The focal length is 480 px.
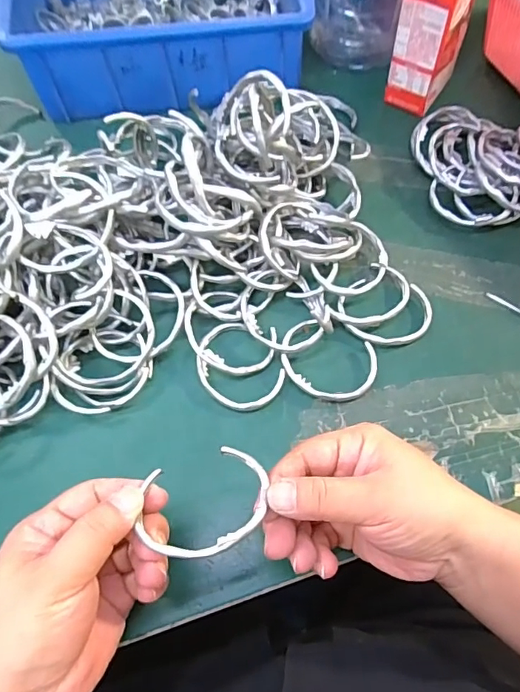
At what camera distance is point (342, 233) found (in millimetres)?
388

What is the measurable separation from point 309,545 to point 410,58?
398 mm

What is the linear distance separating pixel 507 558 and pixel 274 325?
211mm

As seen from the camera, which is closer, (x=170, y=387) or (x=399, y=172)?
(x=170, y=387)

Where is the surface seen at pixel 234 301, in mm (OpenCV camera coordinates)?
(-17, -29, 354)

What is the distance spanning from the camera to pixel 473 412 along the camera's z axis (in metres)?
0.316

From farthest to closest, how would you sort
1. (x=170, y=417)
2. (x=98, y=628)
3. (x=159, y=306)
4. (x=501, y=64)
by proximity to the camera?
(x=501, y=64) → (x=159, y=306) → (x=170, y=417) → (x=98, y=628)

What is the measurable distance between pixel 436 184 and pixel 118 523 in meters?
0.348

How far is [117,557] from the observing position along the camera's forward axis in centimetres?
25.1

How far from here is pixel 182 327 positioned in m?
0.343

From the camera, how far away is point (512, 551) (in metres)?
0.220

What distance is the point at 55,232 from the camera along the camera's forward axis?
1.073 feet

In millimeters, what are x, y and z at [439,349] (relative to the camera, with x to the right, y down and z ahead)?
(130, 4, 341)

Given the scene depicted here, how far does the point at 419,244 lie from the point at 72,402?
0.283 m

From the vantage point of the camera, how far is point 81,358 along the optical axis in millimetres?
347

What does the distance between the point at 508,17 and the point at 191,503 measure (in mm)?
468

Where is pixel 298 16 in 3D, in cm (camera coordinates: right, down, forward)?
(3.3, -25.4, 41.5)

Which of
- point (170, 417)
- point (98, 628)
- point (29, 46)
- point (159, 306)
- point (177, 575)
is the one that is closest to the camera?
point (98, 628)

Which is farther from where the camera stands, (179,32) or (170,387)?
(179,32)

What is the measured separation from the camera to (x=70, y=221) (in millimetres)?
335

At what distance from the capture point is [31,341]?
0.309m

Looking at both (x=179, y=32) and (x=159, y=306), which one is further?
(x=179, y=32)

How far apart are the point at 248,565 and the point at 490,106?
0.452 meters
